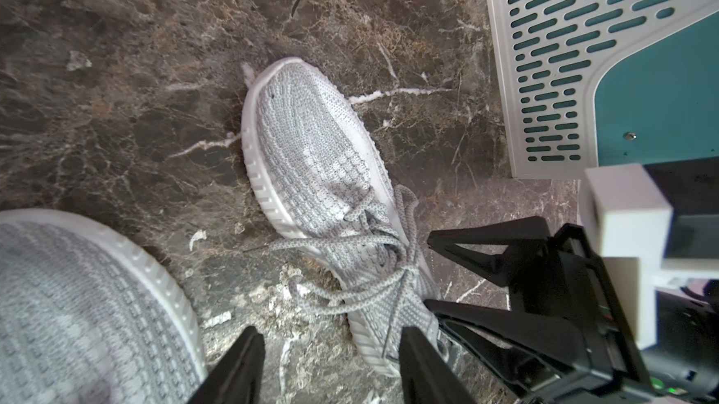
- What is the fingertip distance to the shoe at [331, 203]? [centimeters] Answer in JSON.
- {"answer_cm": 8.4}
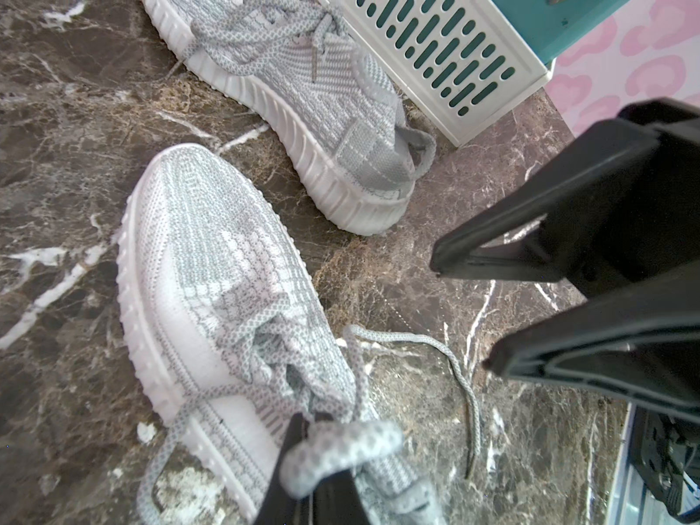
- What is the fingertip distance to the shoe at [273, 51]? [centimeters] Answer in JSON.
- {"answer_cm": 17.3}
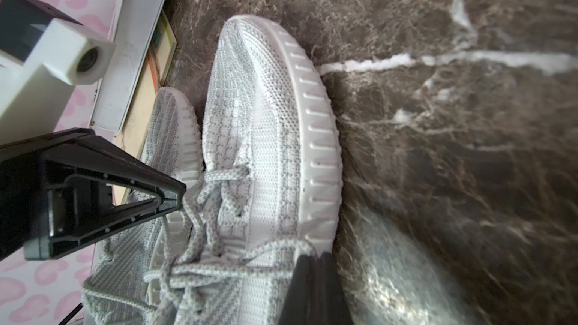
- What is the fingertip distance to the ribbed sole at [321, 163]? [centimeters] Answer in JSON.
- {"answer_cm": 4.2}
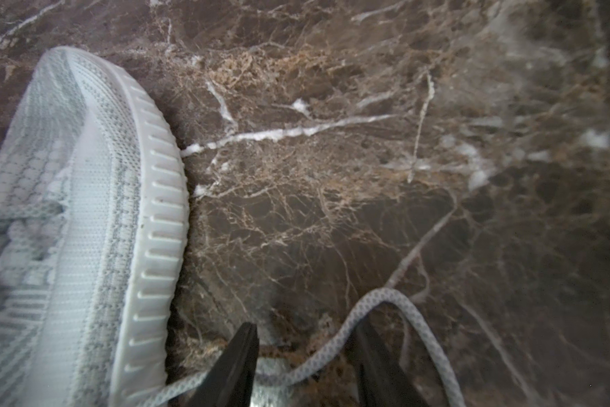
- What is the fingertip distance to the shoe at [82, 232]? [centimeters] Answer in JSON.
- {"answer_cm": 10.3}
